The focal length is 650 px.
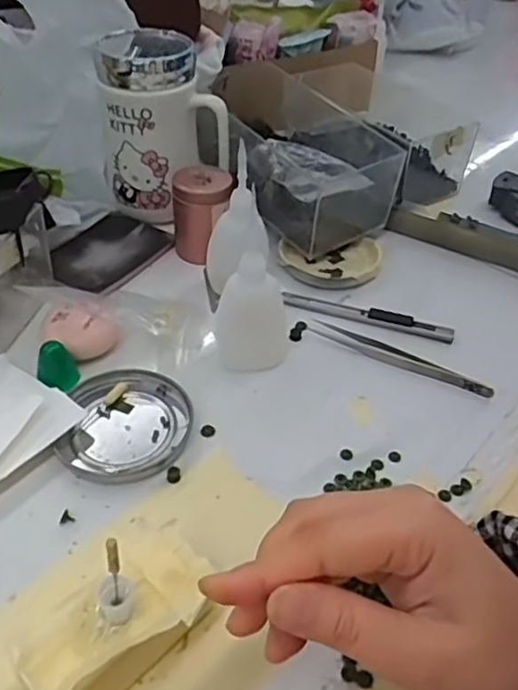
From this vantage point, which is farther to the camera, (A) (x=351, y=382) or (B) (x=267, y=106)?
(B) (x=267, y=106)

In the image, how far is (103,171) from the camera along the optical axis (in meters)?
0.539

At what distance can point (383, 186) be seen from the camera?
20.93 inches

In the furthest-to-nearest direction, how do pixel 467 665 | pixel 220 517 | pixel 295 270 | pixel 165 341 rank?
1. pixel 295 270
2. pixel 165 341
3. pixel 220 517
4. pixel 467 665

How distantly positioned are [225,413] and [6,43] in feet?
1.120

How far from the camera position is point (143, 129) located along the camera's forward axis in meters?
0.492

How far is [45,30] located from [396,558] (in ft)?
1.506

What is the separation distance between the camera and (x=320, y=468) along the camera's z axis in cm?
37.3

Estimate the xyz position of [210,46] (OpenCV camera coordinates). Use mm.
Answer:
(-47, -287, 615)

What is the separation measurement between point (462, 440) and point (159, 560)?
0.651ft

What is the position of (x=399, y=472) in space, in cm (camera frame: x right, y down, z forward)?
(8.0, 7.2, 37.0)

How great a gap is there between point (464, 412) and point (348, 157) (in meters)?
0.249

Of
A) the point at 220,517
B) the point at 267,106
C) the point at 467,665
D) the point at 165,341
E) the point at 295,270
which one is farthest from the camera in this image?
the point at 267,106

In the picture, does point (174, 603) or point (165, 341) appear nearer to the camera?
point (174, 603)

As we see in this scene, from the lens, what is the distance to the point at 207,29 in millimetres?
627

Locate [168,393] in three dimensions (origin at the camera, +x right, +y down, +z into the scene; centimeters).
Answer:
(-5.6, 3.0, 40.8)

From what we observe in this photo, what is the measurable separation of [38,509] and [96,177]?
0.299 metres

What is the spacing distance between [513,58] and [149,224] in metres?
0.724

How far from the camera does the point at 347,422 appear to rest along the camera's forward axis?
394 mm

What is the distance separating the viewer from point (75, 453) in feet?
1.231

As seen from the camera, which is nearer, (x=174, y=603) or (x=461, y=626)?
(x=461, y=626)

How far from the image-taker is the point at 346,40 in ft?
2.209

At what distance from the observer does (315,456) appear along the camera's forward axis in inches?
14.89
